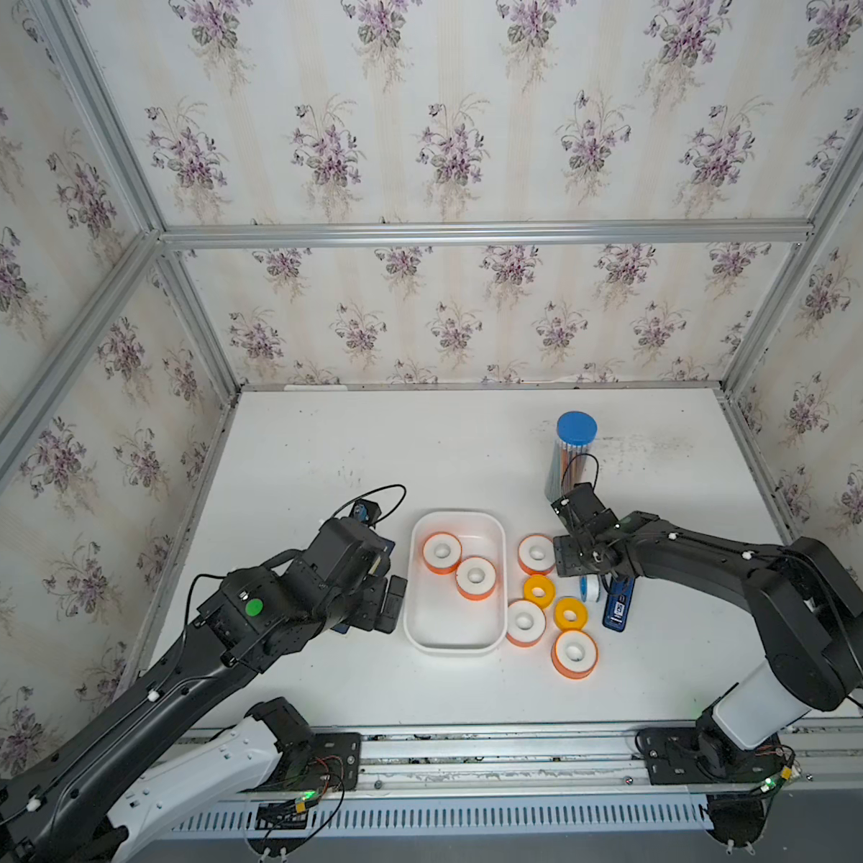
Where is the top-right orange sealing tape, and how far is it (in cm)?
(475, 577), 92.6 cm
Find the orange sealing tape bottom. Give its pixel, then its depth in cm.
(574, 654), 84.5 cm
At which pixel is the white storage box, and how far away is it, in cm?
(456, 580), 90.1 cm
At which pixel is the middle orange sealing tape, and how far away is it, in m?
(442, 551), 0.950 m
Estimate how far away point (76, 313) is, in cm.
78.2
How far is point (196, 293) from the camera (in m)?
1.060
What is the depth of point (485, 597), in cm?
90.2
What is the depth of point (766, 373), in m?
1.170
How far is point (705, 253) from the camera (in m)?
1.039
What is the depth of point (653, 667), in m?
0.830
